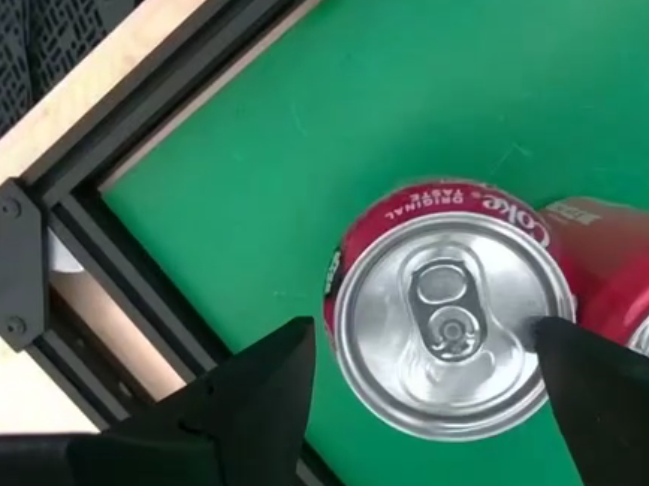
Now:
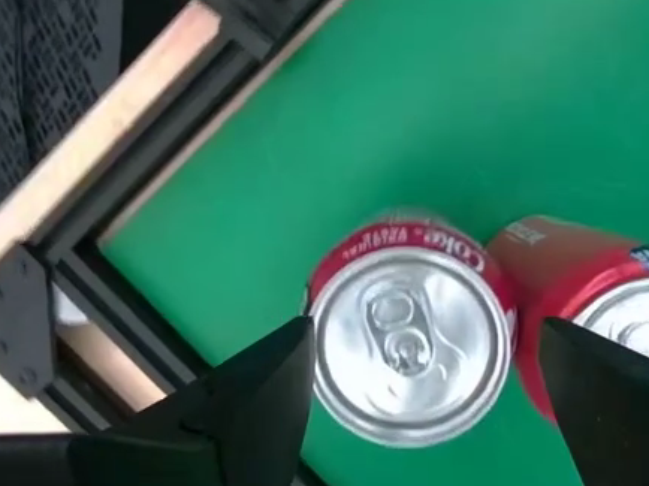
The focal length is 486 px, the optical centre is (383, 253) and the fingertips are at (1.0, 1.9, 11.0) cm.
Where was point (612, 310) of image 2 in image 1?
out of view
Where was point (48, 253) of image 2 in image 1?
[45, 195]
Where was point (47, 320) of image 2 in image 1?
[40, 268]
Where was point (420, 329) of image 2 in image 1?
[471, 309]
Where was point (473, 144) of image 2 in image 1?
[513, 114]
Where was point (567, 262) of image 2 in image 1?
[636, 247]
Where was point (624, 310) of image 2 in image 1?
out of view
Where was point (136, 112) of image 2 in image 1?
[150, 46]
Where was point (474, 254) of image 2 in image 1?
[539, 227]
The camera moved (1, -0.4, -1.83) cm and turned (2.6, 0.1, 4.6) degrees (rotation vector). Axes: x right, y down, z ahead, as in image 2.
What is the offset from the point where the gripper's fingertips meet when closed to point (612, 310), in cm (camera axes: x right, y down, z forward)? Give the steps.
Same point in image 1: out of view, so can't triangulate
Estimated depth ≈ 13.0 cm
Right of the camera = (x − centre x) × depth / focal length = (612 − 383) × 13.0 / 486 = 6.1 cm
Down from the camera = (y − centre y) × depth / focal length = (310 − 253) × 13.0 / 486 = 1.5 cm
From the fingertips = (right, down, depth) − fingertips = (6.1, 1.5, 13.0) − (1.0, 1.9, 11.0) = (5.1, -0.4, 2.0) cm
Is that point where the fingertips would close? no
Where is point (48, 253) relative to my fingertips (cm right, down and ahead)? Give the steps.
Same point in image 1: (45, 195)
Lens distortion: small
With the camera's turn undone = (45, 195) rotated by (-2.6, -0.1, -4.6) degrees = (42, 244)
Parallax in y = 244 − 253 = -9 px, too small to triangulate
Estimated depth ≈ 23.5 cm
Right of the camera ≈ -16.4 cm
Down from the camera ≈ 0.0 cm
From the fingertips = (right, down, depth) − fingertips = (-16.4, 0.0, 23.5) − (1.0, 1.9, 11.0) = (-17.4, -1.9, 12.5) cm
Is that point where the fingertips would close? no
